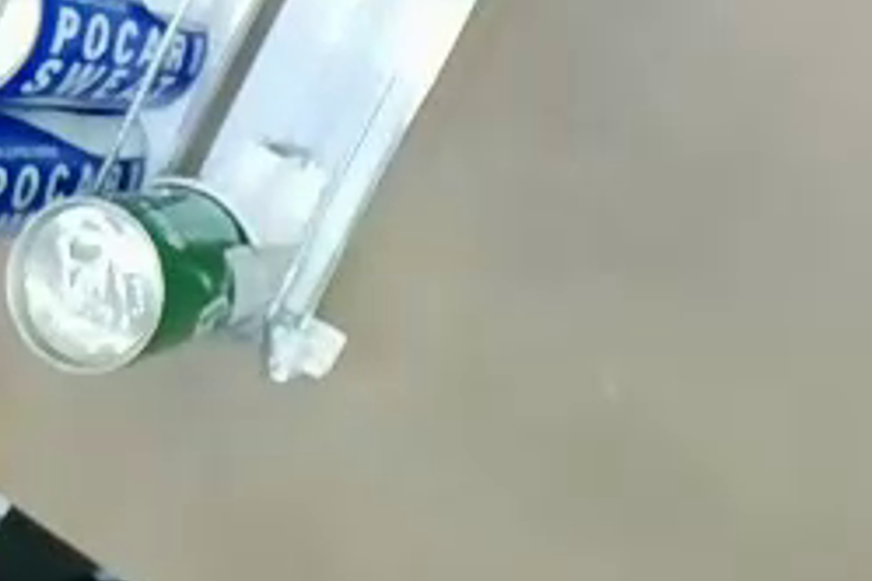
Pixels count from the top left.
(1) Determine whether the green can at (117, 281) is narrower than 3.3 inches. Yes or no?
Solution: yes
